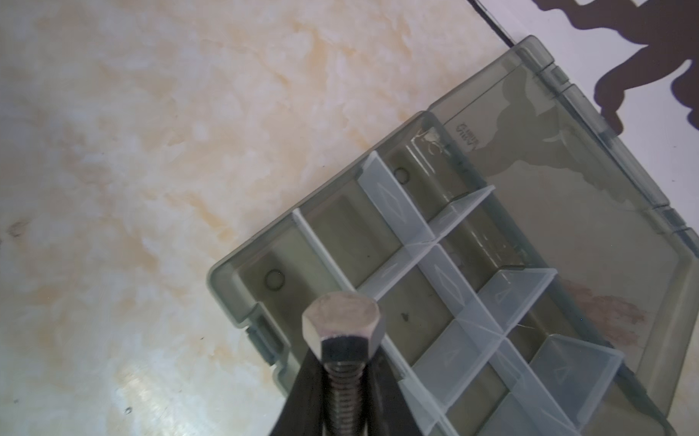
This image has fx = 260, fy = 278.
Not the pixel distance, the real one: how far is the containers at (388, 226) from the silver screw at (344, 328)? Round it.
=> 6 inches
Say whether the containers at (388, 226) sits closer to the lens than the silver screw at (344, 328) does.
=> Nope
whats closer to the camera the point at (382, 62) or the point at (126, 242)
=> The point at (126, 242)
